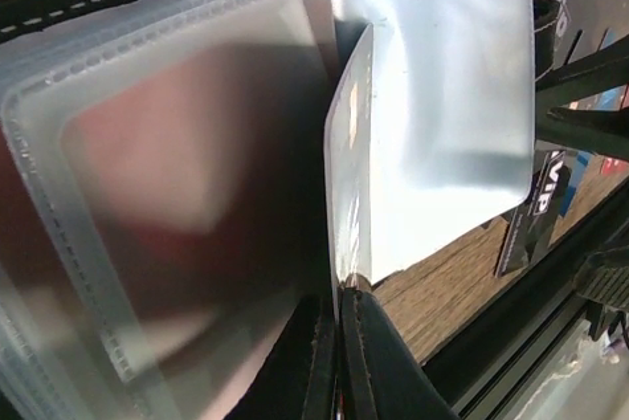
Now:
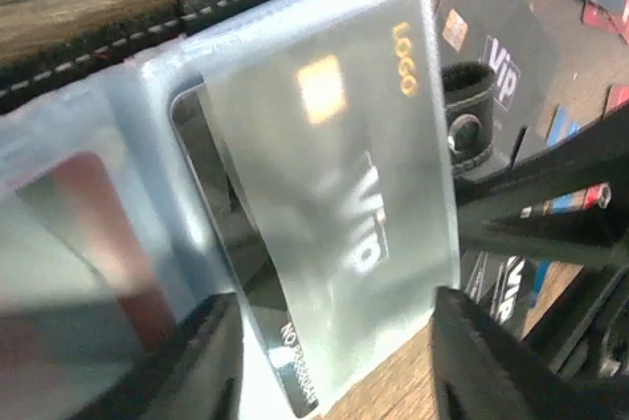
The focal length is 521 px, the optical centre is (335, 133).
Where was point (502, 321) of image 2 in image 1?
[539, 212]
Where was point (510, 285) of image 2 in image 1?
[550, 179]
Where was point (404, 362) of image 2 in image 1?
hidden
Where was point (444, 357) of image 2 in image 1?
on the gripper
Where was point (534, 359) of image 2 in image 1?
on the gripper
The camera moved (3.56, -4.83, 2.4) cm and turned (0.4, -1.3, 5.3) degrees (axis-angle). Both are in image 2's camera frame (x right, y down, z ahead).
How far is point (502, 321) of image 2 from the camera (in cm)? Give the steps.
Match in image 1: (539, 212)
Lens distortion: small
With the camera's turn undone = (539, 212) rotated by (-0.4, 1.3, -5.3) degrees = (560, 197)
Shift in y = 197 - 321 = -124 px
Pixels from centre = 197 - 133 = 64 px
Depth = (focal length * move down - pixels from centre * move ahead) / shift = (521 * (-4.83) - 64 * 2.4) / (-124) = (-2516.43 - 153.6) / (-124) = -2670.03 / (-124) = 21.5 cm
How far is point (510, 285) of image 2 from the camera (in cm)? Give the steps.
Match in image 1: (550, 179)
Lens distortion: small
With the camera's turn undone = (550, 179) rotated by (-0.4, 1.3, -5.3) degrees = (568, 162)
Shift in y = 162 - 285 = -123 px
Pixels from centre = 162 - 133 = 29 px
Depth = (focal length * move down - pixels from centre * move ahead) / shift = (521 * (-4.83) - 29 * 2.4) / (-123) = (-2516.43 - 69.6) / (-123) = -2586.03 / (-123) = 21.0 cm
